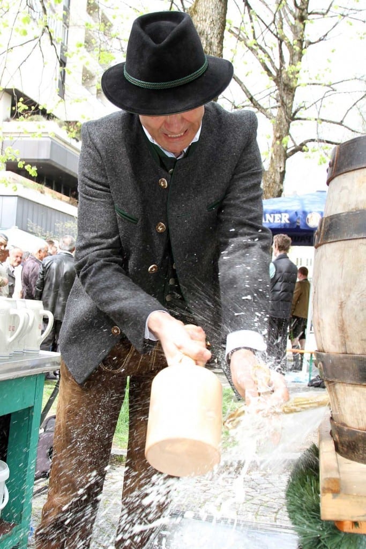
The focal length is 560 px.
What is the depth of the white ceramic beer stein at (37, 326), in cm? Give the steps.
Endpoints: (38, 300), (37, 352)
Actual size ≈ 22.0 cm
Size in the image = sqrt((38 - 37)^2 + (352 - 300)^2) = 52 px
Distance from the camera = focal length * actual size / size in the image = 560 * 22.0 / 52 = 236.9 cm
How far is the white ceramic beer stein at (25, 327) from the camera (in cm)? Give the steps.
Endpoints: (24, 299), (20, 353)
Actual size ≈ 21.9 cm
Size in the image = sqrt((24 - 20)^2 + (353 - 299)^2) = 54 px
Distance from the camera = focal length * actual size / size in the image = 560 * 21.9 / 54 = 227.1 cm
